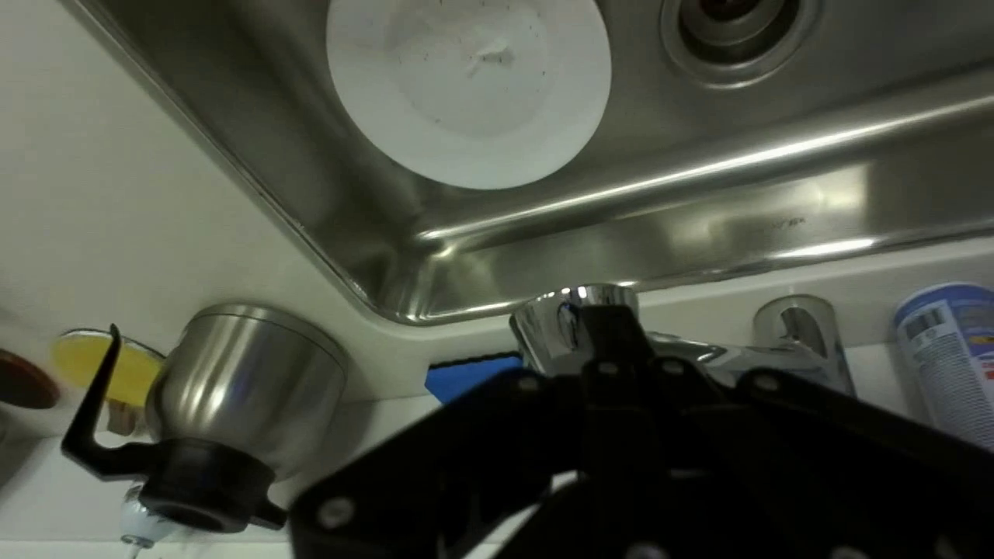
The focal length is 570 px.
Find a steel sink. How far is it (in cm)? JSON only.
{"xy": [268, 192], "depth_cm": 45.5}
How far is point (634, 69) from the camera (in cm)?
46.3
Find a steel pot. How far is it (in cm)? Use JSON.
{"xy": [242, 381], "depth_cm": 51.0}
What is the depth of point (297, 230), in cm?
48.0
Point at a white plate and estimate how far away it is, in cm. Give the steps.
Location: (473, 78)
Edges: (337, 95), (608, 95)
Size in the image = 608 - 337 = 271 px
Physical size ≈ 23.0 cm
Distance from the camera = focal length × physical size / size in the image = 570 × 23.0 / 271 = 48.4 cm
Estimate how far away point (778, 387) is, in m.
0.118
